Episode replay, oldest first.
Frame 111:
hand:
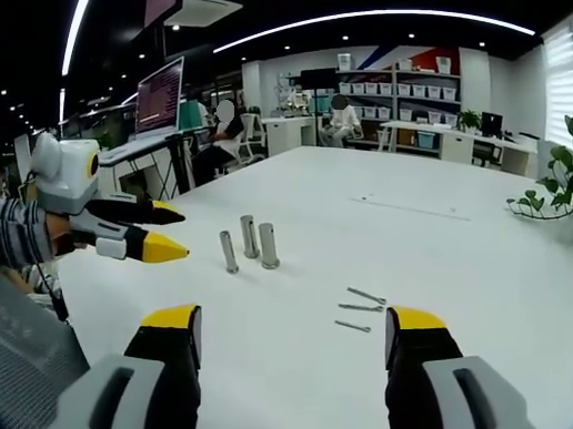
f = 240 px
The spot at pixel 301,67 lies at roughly 5.2 meters from the camera.
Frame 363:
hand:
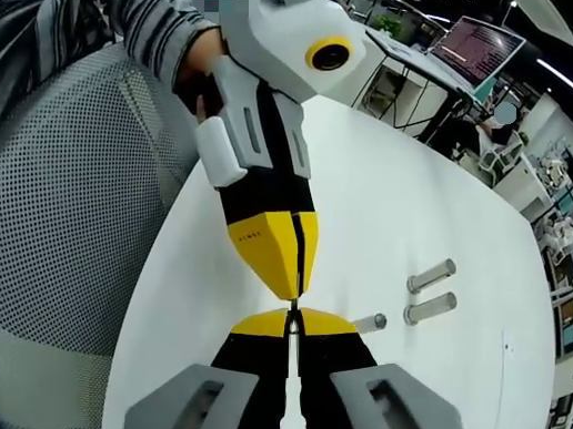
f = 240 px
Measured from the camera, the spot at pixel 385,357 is 0.2 meters away.
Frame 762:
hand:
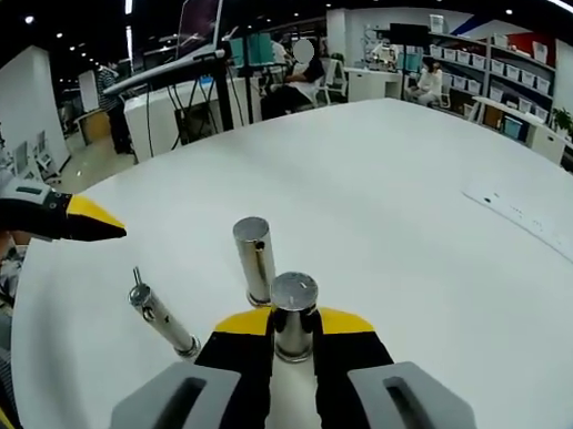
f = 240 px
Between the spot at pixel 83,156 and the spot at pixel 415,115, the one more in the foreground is the spot at pixel 415,115.
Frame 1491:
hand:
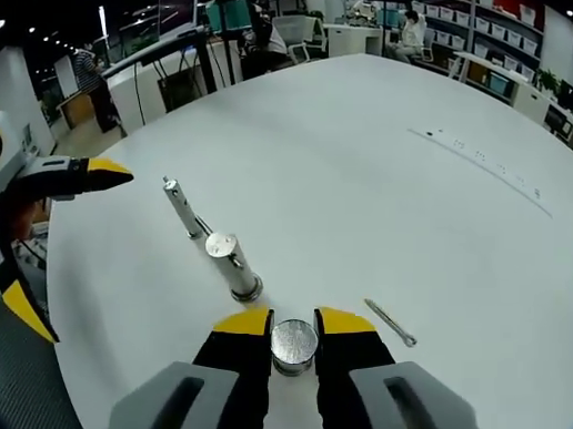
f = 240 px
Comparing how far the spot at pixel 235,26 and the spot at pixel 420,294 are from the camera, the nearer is the spot at pixel 420,294.
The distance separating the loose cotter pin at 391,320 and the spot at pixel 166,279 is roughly 0.2 meters.
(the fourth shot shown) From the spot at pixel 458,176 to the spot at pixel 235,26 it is 1.8 meters.
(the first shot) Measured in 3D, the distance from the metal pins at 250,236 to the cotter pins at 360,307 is 0.2 meters.
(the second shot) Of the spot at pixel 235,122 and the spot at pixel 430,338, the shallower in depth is the spot at pixel 235,122.
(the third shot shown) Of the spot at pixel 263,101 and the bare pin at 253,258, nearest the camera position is the bare pin at 253,258.
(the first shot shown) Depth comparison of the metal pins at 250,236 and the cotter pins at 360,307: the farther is the metal pins.
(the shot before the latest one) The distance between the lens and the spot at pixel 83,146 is 3.5 meters.
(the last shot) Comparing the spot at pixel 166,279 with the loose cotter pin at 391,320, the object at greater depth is the spot at pixel 166,279.
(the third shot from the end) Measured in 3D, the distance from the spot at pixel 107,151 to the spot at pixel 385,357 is 0.3 meters.
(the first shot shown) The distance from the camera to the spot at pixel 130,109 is 4.5 meters.
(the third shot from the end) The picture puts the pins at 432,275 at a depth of 0.2 meters.
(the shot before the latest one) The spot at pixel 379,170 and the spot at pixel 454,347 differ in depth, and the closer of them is the spot at pixel 454,347.
